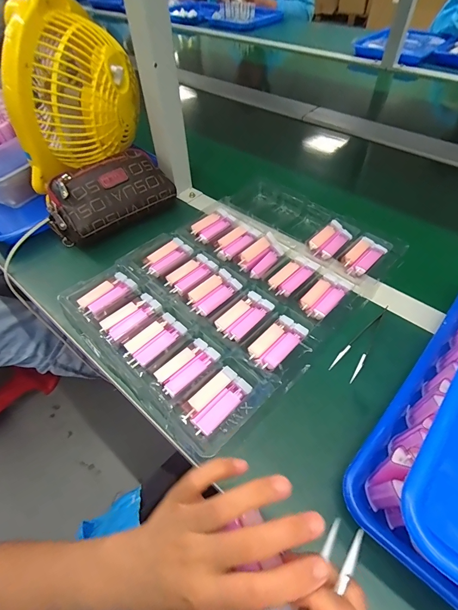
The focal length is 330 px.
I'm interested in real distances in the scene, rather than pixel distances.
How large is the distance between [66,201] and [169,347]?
28.2 centimetres

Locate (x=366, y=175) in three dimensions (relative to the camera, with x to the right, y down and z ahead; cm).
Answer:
(58.1, -54.7, 137.2)

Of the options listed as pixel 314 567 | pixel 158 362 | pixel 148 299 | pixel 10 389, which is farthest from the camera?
pixel 10 389

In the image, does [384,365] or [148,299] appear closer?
[384,365]

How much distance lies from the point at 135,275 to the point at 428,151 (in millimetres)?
1298

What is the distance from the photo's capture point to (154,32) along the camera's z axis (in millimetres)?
432

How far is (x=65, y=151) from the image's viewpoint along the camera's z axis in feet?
1.729

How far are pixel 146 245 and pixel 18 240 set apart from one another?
21.4 cm

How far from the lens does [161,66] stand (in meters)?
0.458

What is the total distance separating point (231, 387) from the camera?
0.347 m

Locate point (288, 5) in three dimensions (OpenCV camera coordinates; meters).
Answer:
(0.329, -1.656, 1.798)

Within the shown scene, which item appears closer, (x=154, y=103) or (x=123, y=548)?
(x=123, y=548)

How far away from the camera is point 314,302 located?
0.419m

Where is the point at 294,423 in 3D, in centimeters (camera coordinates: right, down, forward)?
(6.8, 12.3, 33.7)

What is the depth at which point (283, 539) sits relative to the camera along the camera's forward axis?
19.7cm

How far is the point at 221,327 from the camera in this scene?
398mm

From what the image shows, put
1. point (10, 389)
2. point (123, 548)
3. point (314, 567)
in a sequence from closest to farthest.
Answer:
1. point (314, 567)
2. point (123, 548)
3. point (10, 389)

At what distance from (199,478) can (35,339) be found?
0.792 meters

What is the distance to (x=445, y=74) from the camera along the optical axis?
42.19 inches

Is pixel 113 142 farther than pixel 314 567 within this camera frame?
Yes

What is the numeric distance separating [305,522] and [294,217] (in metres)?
0.454

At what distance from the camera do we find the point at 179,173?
1.921 feet

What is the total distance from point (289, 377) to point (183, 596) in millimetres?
213
